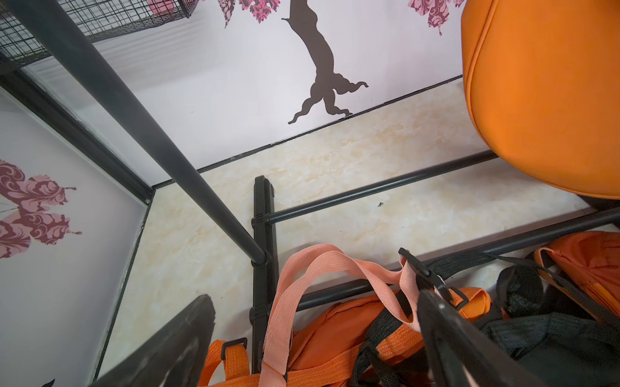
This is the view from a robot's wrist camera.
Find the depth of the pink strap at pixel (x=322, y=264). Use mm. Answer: 303mm
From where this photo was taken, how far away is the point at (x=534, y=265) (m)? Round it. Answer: 0.27m
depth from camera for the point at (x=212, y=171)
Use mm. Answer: 606mm
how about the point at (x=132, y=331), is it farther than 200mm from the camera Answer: yep
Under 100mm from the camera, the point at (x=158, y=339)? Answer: yep
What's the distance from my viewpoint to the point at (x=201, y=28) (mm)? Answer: 449mm
